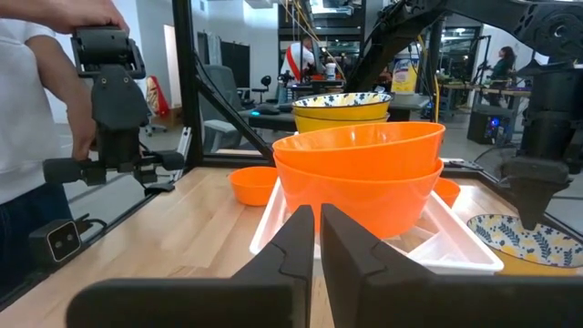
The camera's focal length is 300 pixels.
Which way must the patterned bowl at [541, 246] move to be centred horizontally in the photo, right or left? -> left
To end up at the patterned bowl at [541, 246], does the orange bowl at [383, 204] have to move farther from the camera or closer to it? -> farther
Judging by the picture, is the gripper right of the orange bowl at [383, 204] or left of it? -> left
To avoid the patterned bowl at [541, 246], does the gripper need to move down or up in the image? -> up
